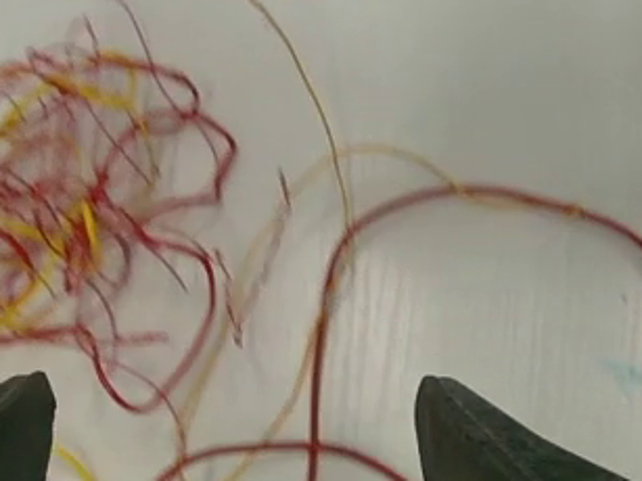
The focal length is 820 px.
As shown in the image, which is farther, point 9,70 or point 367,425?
point 9,70

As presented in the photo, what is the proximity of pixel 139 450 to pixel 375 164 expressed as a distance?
15.8 cm

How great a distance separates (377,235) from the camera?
349 mm

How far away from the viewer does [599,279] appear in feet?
1.073

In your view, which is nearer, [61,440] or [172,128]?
[61,440]

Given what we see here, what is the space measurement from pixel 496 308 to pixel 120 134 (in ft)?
0.627

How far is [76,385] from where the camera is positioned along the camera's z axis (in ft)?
1.134

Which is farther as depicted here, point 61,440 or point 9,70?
point 9,70

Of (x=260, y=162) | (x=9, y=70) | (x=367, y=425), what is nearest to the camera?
(x=367, y=425)

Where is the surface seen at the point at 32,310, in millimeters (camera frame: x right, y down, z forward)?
(-131, 32, 362)

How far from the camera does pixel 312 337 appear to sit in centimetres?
33.6

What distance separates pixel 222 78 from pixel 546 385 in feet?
0.661

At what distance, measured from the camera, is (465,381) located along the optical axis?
0.321m

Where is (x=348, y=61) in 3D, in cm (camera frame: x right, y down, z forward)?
(1.2, -8.1, 38.2)

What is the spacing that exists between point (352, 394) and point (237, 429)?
0.049 meters

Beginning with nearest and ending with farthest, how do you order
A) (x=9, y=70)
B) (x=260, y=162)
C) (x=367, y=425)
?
(x=367, y=425), (x=260, y=162), (x=9, y=70)

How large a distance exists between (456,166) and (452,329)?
0.235 ft

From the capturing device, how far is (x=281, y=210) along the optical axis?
360 mm

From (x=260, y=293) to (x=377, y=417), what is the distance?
72mm

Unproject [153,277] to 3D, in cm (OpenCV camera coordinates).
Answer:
(-7.4, 1.6, 35.8)

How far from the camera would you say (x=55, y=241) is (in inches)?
14.60

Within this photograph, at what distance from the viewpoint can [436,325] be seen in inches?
13.01

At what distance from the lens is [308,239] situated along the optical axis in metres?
0.353
